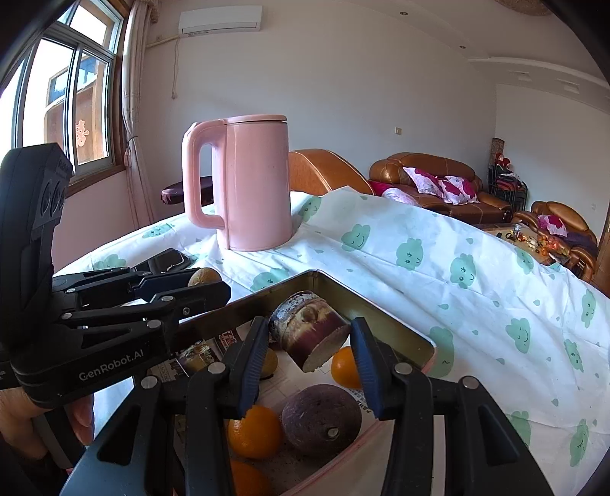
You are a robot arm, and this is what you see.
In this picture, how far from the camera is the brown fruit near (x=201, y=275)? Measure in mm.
Maybe 151 mm.
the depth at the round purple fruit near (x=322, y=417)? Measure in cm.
The depth is 10.8 cm.
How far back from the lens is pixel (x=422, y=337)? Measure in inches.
About 6.3 in.
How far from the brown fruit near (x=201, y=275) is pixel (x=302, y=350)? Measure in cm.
Roughly 9.3 cm in a straight line.
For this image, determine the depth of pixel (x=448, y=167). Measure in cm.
Its depth is about 254.2 cm.
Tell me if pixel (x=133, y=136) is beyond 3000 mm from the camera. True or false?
false
